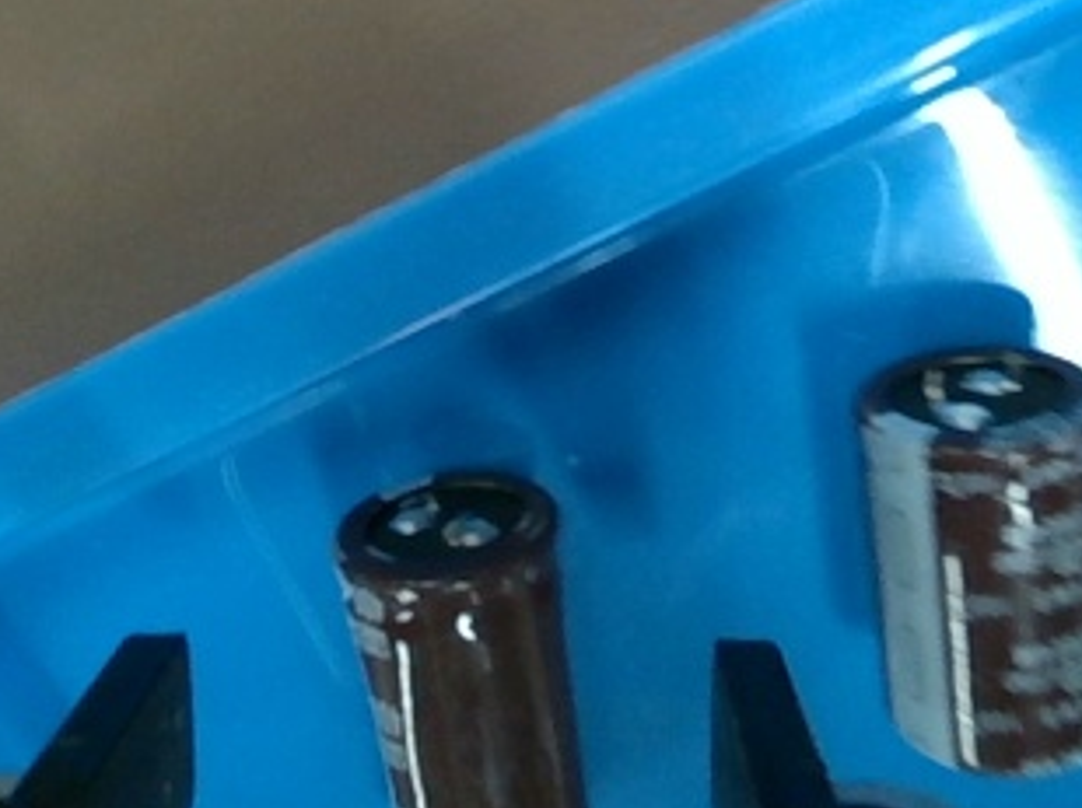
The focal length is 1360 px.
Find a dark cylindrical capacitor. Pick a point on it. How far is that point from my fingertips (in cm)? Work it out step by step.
Where the fingertips would meet: at (447, 747), depth ≈ 16.4 cm
Dark cylindrical capacitor: at (446, 568), depth ≈ 16.3 cm
Forward = object depth − fingertip depth = 16.3 − 16.4 = -0.1 cm
Right of the fingertips ≈ 0.0 cm
Down from the fingertips ≈ -2.2 cm
Straight-line distance = √(forward² + right² + down²) = √((-0.1)² + 0.0² + (-2.2)²) = 2.2 cm
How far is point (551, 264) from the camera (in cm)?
14.7
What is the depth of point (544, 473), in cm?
18.8
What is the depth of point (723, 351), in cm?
18.1
